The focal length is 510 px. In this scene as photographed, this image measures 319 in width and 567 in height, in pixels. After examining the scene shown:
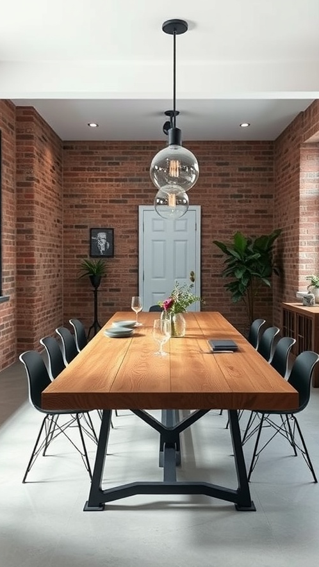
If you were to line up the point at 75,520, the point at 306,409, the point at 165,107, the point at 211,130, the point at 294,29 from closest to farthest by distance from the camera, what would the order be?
the point at 75,520
the point at 294,29
the point at 306,409
the point at 165,107
the point at 211,130

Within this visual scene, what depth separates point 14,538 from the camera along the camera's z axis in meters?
2.38

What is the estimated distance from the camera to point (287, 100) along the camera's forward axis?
606cm

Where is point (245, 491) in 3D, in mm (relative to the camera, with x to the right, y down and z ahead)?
(444, 1073, 2632)

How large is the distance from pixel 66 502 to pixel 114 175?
6.29 m

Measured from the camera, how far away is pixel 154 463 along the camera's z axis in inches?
127

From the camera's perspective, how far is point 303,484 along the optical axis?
2.93m

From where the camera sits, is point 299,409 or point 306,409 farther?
point 306,409

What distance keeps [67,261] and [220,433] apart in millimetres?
5184

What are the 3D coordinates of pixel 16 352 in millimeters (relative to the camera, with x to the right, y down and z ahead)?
(-1779, 868, 6442)

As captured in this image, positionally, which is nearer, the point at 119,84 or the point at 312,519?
the point at 312,519

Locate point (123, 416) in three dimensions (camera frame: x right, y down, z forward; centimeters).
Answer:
(-30, 112, 431)

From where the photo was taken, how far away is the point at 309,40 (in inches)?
157

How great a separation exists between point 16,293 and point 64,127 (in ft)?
8.56

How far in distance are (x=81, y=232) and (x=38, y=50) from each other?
4333 mm

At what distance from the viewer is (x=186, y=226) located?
8.32 metres

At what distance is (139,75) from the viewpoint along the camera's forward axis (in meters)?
4.40

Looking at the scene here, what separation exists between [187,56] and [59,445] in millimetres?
3254

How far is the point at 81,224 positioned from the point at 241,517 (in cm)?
643

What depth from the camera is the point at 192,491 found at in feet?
8.74

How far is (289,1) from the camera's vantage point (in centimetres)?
340

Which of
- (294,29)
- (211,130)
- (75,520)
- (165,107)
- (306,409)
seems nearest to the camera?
(75,520)

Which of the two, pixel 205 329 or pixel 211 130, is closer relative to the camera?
pixel 205 329
